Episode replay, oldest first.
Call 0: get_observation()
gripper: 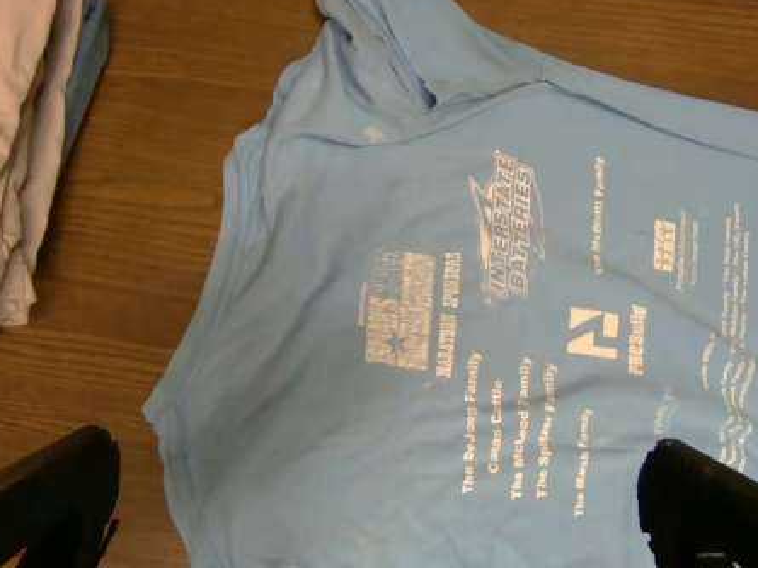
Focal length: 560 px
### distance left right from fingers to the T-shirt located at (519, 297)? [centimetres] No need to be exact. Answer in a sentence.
Centering the tool tip on the T-shirt located at (519, 297) calls for a sideways translation of 11 centimetres to the right.

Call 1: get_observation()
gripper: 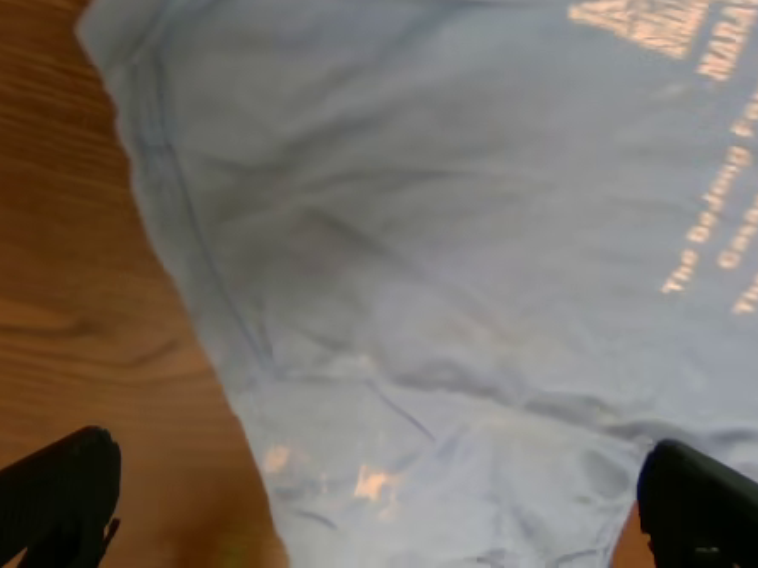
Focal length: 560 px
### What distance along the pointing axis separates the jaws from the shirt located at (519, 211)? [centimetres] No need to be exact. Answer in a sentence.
Moving straight along its axis, the tool tip reaches the level of the shirt located at (519, 211) after 15 centimetres.

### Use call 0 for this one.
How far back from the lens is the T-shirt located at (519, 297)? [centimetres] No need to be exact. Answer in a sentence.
The camera is separated from the T-shirt located at (519, 297) by 45 centimetres.

